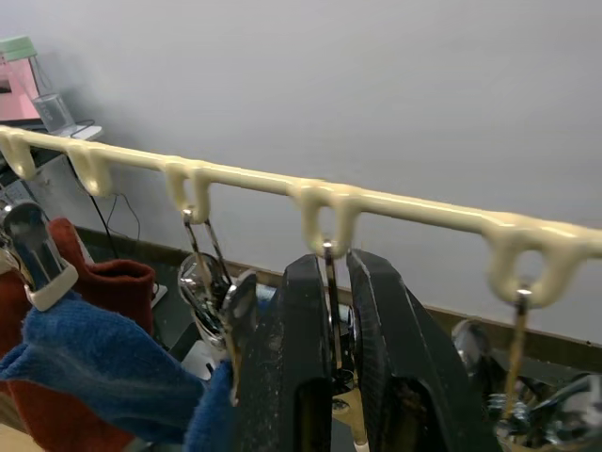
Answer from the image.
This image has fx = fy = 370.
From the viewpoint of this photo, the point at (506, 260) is 0.10m away.
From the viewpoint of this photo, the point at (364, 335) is 0.07m away.
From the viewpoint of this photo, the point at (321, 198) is 0.11m away.
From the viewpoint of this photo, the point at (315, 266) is 0.09m away.
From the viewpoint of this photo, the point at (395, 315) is 0.07m away.
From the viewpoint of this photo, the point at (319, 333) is 0.06m away.
